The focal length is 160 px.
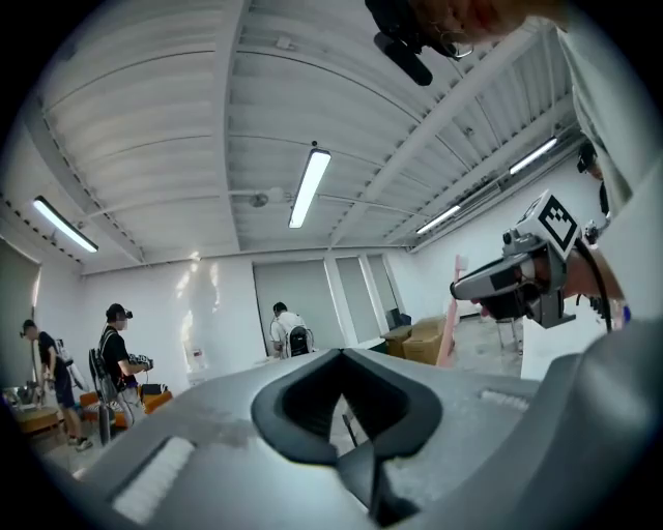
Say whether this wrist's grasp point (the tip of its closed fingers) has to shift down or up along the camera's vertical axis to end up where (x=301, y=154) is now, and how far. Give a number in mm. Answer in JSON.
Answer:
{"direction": "up", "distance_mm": 1206}

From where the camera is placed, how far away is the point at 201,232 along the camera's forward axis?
6.396ft

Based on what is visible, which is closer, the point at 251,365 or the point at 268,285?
the point at 251,365

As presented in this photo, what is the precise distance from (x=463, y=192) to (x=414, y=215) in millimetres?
1221

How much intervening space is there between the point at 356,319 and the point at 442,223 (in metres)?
3.396

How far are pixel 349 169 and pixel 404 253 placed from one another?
347.1 centimetres

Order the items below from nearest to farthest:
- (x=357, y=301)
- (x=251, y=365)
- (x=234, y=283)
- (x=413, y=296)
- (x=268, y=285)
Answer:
(x=251, y=365) < (x=234, y=283) < (x=268, y=285) < (x=357, y=301) < (x=413, y=296)

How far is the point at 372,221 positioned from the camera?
305.0cm

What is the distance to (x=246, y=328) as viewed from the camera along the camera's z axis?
2300 mm

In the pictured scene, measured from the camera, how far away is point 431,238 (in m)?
3.893

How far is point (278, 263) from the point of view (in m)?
3.027

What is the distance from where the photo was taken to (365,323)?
3.279 metres

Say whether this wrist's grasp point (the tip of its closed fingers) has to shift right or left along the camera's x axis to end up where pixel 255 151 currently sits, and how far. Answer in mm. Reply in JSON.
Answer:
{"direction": "left", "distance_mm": 755}

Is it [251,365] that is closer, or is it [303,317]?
[251,365]

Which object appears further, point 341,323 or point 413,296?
point 413,296

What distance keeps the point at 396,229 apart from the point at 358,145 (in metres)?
2.527

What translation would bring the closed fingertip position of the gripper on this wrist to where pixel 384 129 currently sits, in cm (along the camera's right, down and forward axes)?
(52.0, -147.3, 115.6)

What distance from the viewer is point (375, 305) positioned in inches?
137.74

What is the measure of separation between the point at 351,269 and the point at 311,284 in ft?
3.383

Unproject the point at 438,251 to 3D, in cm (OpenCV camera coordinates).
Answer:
(297.9, -45.1, 394.4)

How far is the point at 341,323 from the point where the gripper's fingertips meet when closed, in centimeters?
316.9

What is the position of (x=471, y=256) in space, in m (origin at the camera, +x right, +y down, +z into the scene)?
(3.450, -0.267, 3.156)

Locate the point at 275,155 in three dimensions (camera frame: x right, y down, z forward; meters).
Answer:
(-0.584, -1.110, 1.312)

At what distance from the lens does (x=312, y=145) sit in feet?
4.260

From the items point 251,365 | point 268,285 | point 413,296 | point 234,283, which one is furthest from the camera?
point 413,296

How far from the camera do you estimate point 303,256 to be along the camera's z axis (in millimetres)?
3189

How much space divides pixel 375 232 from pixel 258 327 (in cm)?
315.1
